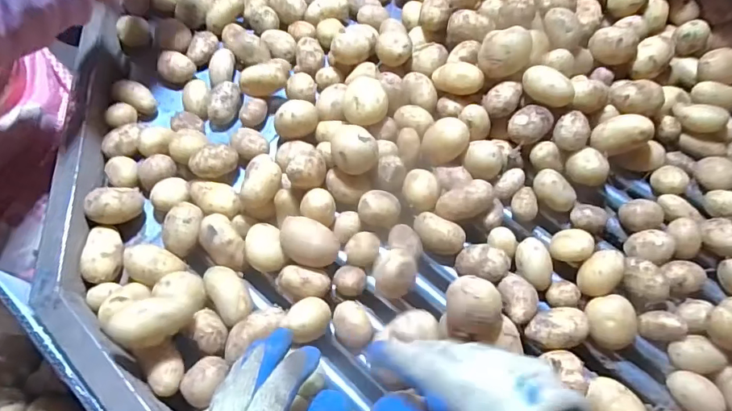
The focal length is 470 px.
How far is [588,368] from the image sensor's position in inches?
17.16

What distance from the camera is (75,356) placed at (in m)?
0.400

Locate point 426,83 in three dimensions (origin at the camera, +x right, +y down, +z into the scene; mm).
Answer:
(72, -144, 550)

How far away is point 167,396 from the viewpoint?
0.397 meters

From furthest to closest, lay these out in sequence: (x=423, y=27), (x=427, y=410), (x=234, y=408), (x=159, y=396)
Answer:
(x=423, y=27)
(x=159, y=396)
(x=234, y=408)
(x=427, y=410)

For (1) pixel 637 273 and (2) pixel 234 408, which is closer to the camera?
(2) pixel 234 408

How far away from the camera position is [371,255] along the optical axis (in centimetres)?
45.6

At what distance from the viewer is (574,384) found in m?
0.372

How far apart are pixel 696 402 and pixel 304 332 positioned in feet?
1.109

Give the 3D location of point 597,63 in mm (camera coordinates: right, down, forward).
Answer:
(272, -167, 549)

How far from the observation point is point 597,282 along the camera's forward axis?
1.440 ft

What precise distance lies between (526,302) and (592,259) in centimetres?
8.4

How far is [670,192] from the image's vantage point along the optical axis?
48.4 cm

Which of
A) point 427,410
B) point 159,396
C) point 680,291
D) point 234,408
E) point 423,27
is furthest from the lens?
point 423,27

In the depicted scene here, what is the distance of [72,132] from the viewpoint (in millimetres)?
514

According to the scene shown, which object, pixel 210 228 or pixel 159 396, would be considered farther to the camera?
pixel 210 228

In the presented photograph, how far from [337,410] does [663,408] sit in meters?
0.287

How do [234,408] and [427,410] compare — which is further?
[234,408]

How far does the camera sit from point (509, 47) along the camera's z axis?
495mm

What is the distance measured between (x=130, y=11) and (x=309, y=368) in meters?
0.570

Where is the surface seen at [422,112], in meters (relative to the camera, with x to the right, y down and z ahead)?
(0.064, -0.106, 0.531)

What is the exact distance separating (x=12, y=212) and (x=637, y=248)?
64.5cm

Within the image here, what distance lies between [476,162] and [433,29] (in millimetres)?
198
